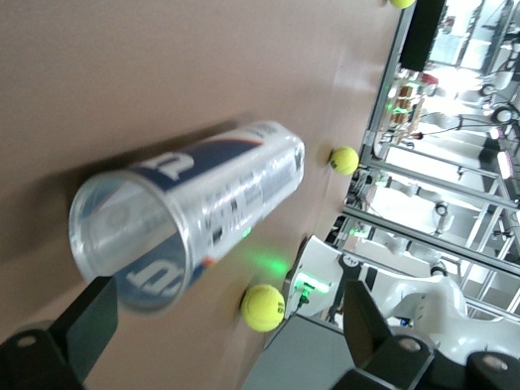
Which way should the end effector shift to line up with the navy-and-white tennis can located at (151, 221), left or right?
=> left
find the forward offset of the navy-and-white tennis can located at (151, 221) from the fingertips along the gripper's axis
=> approx. 3.7 cm
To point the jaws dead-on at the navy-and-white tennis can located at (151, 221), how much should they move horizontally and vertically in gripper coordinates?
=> left 4.3 cm / up 2.5 cm
